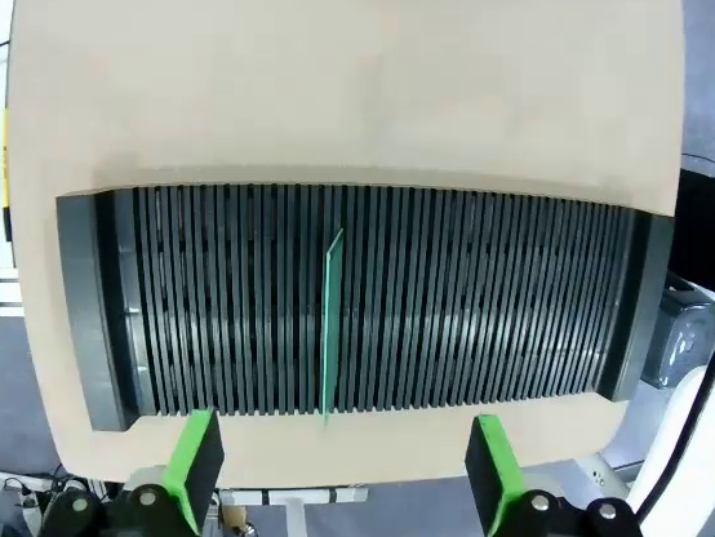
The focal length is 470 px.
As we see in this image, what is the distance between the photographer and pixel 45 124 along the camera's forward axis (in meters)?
0.279

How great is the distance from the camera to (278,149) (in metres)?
0.317

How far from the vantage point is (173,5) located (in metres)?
0.275

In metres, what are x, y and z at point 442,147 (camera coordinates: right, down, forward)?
(0.064, -0.091, 0.336)

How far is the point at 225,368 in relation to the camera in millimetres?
329

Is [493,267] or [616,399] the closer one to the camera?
[493,267]

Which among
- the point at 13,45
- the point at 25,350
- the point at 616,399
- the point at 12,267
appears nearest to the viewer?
the point at 13,45

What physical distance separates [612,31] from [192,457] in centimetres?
43.8

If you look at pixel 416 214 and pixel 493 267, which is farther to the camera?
pixel 493 267

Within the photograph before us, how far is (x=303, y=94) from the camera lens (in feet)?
1.015

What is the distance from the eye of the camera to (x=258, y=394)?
0.341 meters

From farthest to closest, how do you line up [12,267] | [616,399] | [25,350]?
1. [25,350]
2. [12,267]
3. [616,399]

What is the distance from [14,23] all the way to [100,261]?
212mm

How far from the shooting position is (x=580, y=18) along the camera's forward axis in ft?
1.061

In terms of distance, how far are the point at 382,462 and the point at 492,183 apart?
267mm

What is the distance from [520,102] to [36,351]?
17.73 inches

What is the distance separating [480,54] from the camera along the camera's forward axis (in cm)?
32.1

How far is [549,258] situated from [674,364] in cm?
110.0

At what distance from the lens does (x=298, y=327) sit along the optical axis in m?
0.333

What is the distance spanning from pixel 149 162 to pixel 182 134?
3.1cm

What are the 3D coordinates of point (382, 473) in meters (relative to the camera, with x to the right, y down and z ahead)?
(0.025, 0.194, 0.410)

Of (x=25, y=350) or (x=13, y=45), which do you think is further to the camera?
(x=25, y=350)

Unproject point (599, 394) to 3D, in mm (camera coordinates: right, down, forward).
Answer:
(236, 118, 393)
